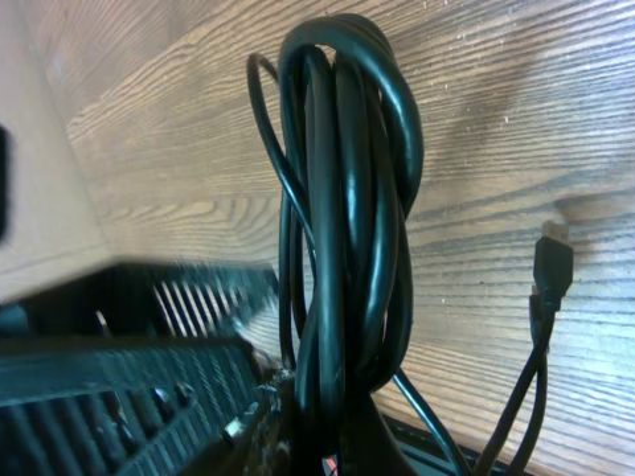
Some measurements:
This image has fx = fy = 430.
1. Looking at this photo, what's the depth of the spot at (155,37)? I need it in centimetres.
44.8
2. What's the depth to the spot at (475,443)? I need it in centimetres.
31.2
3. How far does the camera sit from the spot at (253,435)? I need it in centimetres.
6.6
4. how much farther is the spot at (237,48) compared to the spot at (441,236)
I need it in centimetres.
8.4
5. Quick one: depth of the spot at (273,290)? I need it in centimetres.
19.4
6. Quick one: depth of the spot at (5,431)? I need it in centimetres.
9.4
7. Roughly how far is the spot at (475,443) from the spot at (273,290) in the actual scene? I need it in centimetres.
22.1
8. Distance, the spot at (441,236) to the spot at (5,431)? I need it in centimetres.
23.5
